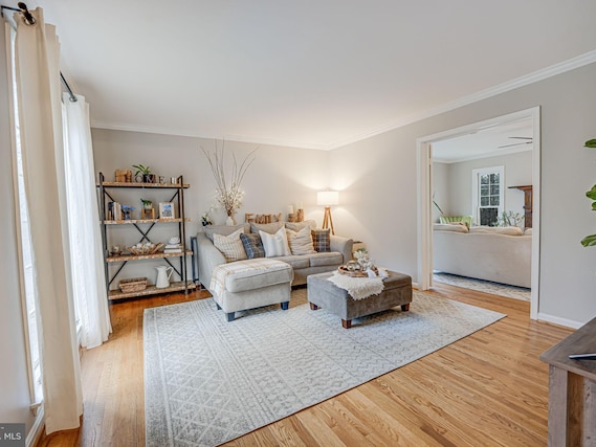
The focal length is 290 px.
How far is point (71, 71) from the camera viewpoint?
2489 mm

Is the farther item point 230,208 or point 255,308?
point 230,208

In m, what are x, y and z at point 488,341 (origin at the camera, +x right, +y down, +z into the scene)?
(1.64, 1.02, 2.55)

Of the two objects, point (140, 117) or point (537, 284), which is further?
point (140, 117)

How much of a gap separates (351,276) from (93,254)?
2461 mm

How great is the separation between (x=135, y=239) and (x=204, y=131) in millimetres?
1933

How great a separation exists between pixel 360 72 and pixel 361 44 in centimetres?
48

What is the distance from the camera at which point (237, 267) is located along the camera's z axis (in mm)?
3152

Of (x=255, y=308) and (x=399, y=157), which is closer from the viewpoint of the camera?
(x=255, y=308)

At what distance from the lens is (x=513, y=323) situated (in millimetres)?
2914

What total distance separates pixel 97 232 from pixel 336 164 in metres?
4.13

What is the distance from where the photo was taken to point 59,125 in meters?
1.65

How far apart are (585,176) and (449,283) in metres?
2.29

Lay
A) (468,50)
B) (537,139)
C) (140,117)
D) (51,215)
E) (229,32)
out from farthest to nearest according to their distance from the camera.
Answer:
(140,117) > (537,139) > (468,50) > (229,32) > (51,215)

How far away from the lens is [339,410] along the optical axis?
1701 millimetres

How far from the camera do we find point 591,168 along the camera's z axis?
2.63m

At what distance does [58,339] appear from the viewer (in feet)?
5.00

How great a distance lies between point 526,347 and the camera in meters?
2.45

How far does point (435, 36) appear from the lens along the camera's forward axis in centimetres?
217

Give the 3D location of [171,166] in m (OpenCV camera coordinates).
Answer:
(-1.94, -0.86, 4.34)

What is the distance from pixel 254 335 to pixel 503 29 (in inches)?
124

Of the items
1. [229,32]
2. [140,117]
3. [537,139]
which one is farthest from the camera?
[140,117]

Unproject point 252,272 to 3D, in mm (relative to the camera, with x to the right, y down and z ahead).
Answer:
(-484, 523, 3057)
